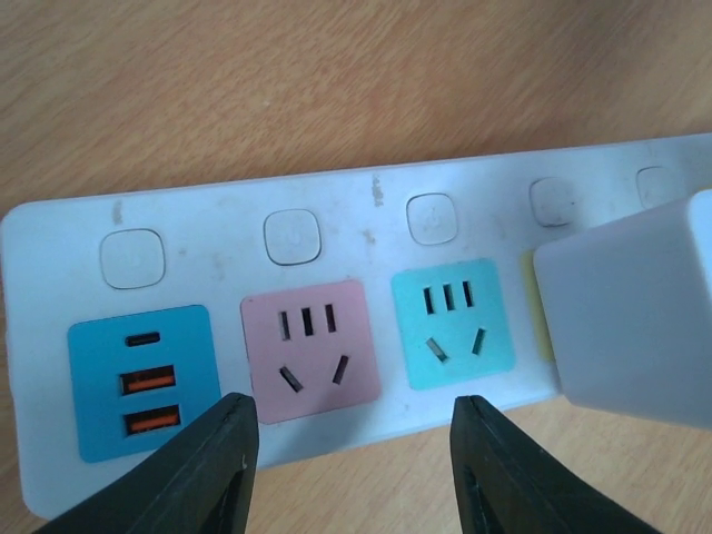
Would the pink outlet go between two walls 15 millimetres apart? no
